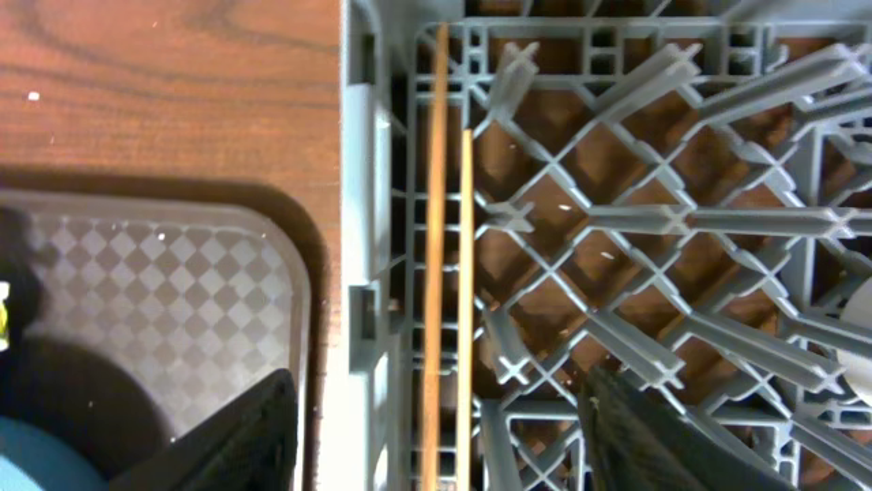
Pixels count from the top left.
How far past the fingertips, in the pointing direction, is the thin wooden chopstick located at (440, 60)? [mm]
about 168 millimetres
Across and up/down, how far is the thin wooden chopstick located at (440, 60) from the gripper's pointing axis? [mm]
right: 3 millimetres; up: 63 millimetres
